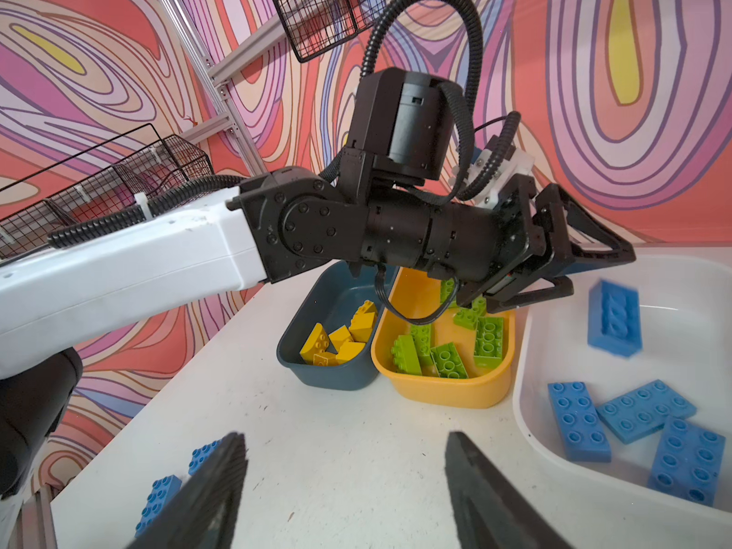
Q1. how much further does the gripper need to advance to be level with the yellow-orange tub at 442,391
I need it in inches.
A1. About 7.1in.

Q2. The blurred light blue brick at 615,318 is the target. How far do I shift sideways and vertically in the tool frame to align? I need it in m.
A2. 0.268m to the right, then 0.081m down.

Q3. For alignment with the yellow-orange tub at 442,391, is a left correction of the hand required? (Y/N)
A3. N.

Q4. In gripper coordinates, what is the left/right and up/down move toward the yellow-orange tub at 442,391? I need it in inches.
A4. 4.5in to the right, then 6.7in down.

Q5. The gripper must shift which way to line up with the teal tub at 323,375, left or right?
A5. Left.

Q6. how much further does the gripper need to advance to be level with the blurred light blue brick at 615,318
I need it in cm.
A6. About 18.1cm.

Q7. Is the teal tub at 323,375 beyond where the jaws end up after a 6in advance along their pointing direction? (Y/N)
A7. Y.

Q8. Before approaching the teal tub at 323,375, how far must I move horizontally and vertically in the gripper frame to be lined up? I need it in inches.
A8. 0.8in to the left, then 8.6in down.

